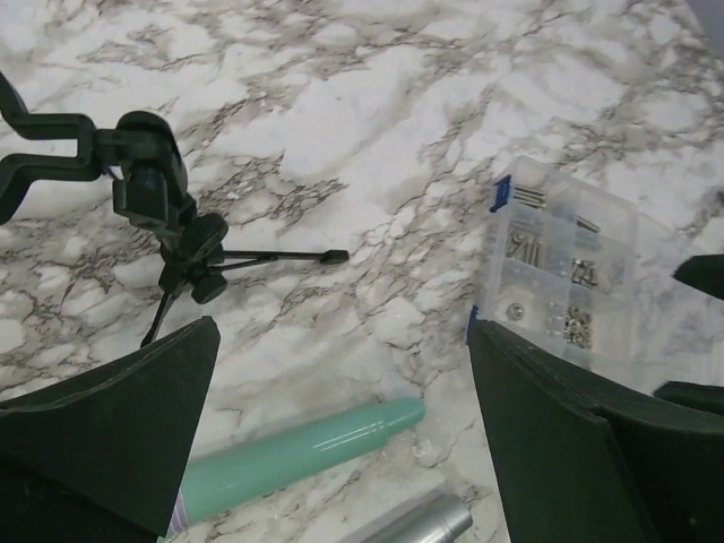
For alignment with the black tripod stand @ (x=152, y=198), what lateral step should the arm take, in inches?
left by 2 in
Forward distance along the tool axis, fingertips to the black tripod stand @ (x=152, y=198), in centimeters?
2 cm
